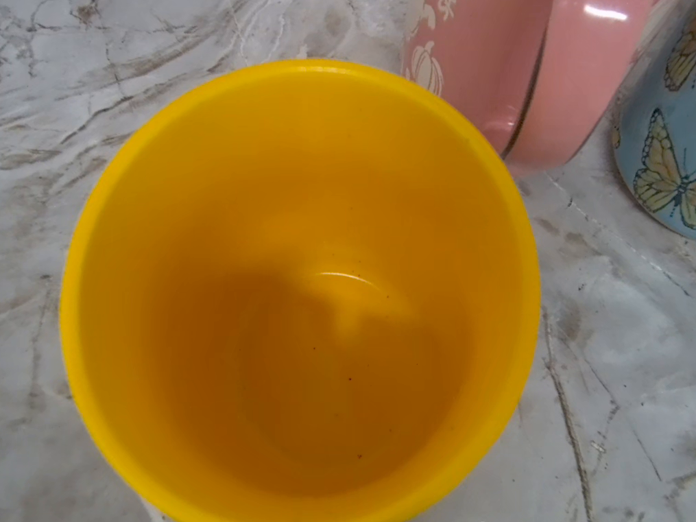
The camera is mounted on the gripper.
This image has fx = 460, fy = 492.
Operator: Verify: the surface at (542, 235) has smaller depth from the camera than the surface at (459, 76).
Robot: No.
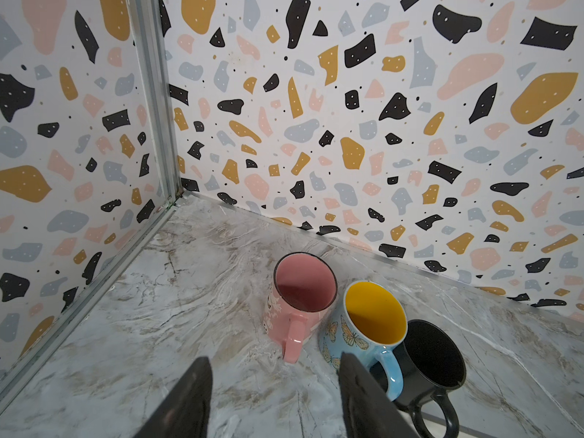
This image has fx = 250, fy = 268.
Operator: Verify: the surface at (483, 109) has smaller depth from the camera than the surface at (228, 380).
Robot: No.
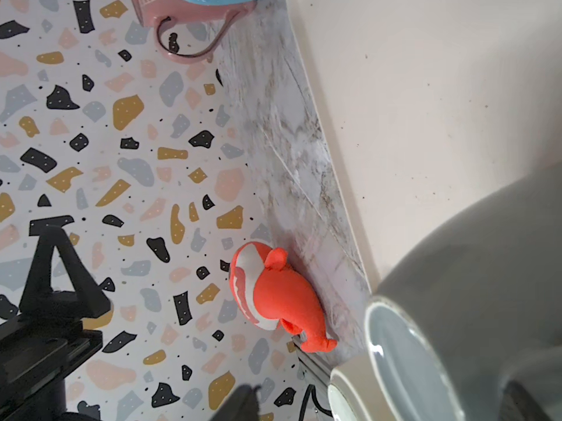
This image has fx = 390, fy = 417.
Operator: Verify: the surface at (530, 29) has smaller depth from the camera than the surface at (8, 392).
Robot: Yes.
